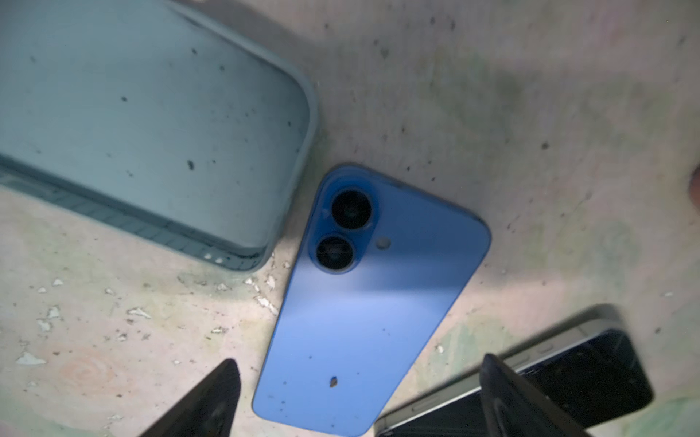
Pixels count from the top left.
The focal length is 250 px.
Prompt: Please give the horizontal and the vertical move that line up the jaws with the blue-edged phone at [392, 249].
1) right by 1.6 centimetres, then down by 3.6 centimetres
2) right by 1.6 centimetres, then up by 3.6 centimetres
Response: 2

Prompt: What's the depth of the blue-edged phone in this frame?
1) 30.9 centimetres
2) 14.4 centimetres
3) 9.8 centimetres
4) 21.1 centimetres
Response: 3

